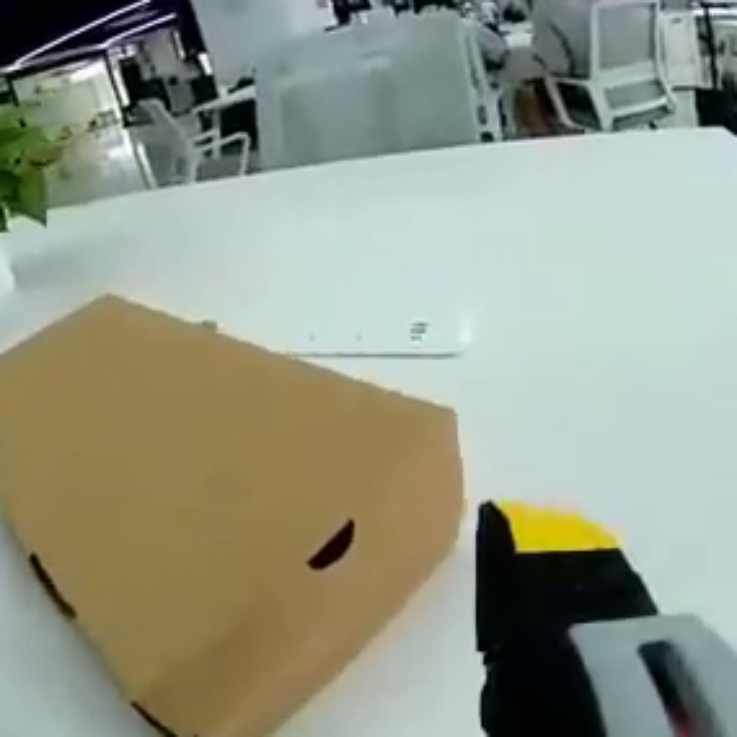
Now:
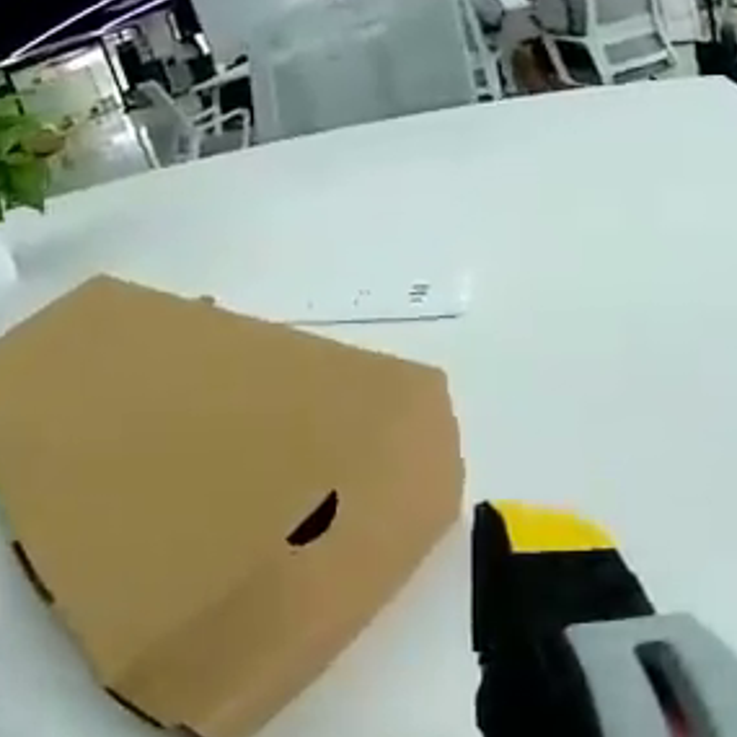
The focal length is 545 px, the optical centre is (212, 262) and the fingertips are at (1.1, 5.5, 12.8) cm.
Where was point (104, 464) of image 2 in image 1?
[121, 483]
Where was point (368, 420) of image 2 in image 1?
[379, 456]
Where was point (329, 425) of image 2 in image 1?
[341, 459]
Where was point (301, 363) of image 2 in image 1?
[311, 397]
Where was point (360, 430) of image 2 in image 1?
[372, 465]
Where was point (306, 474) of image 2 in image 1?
[321, 503]
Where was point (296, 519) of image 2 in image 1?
[316, 544]
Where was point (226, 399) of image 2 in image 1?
[242, 427]
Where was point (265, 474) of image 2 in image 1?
[279, 503]
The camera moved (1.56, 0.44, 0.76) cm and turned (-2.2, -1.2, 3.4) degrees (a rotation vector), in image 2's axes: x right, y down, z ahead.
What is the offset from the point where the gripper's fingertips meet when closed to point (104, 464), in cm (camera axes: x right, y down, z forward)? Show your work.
In image 1: (121, 483)
Lens distortion: noticeable, but triangulation still works here
Without the rotation = (121, 483) rotated by (2.2, 1.2, -3.4) degrees = (146, 463)
Disparity in x = 146 − 104 = 42 px
Pixels from centre = 146 − 212 = -66 px
Depth = (focal length × move right − pixels from centre × move ahead) / disparity = (545 × 1.56 − (-66) × 0.76) / 42 = (850.2 − (-50.16)) / 42 = 900.36 / 42 = 21.4 cm
Right of the camera ≈ -4.5 cm
Down from the camera ≈ 8.5 cm
Offset = (right, down, depth) − fingertips = (-4.5, 8.5, 21.4) − (1.1, 5.5, 12.8) = (-5.6, 3.0, 8.6) cm
Between the fingers? no
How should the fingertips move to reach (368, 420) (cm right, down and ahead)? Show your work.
In image 1: (379, 456)
Lens distortion: too large to triangulate
Depth by eye ≈ 17.8 cm
Right of the camera ≈ 5.4 cm
Down from the camera ≈ 5.5 cm
Offset = (right, down, depth) − fingertips = (5.4, 5.5, 17.8) − (1.1, 5.5, 12.8) = (4.3, 0.0, 5.0) cm
Between the fingers? no
